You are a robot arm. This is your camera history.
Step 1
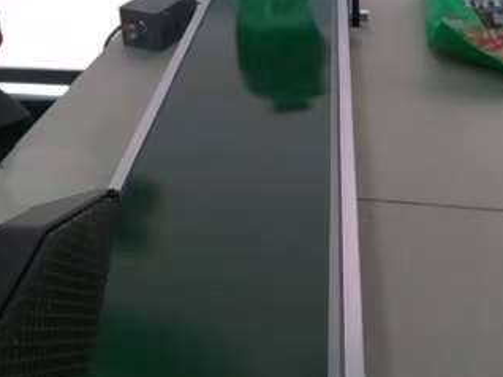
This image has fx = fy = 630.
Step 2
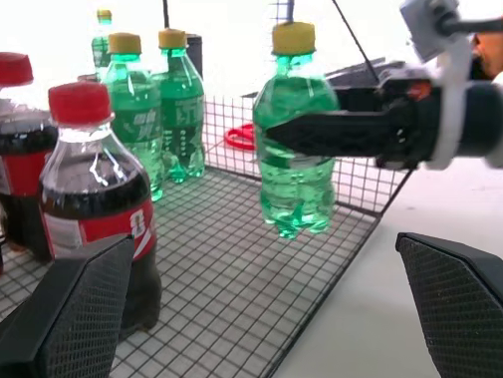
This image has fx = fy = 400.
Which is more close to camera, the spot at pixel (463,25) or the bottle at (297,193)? the spot at pixel (463,25)
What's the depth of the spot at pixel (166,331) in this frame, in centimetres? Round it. 25 centimeters
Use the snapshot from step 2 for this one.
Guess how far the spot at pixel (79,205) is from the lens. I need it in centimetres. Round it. 20 centimeters
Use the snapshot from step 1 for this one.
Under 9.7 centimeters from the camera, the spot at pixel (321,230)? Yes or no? no
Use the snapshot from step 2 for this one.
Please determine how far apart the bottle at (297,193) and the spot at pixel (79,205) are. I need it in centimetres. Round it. 16 centimeters
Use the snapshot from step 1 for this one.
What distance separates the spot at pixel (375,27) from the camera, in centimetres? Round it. 53 centimeters
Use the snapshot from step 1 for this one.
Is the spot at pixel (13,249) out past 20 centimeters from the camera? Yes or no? no
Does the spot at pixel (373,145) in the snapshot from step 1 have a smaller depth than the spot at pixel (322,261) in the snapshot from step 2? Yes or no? no
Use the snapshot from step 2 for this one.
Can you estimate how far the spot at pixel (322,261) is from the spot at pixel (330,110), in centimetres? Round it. 13 centimeters
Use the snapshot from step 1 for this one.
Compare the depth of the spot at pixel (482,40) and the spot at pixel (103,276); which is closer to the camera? the spot at pixel (103,276)
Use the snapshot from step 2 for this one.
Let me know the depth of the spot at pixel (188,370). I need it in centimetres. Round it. 23 centimeters
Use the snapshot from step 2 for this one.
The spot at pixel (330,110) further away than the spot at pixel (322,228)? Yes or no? no
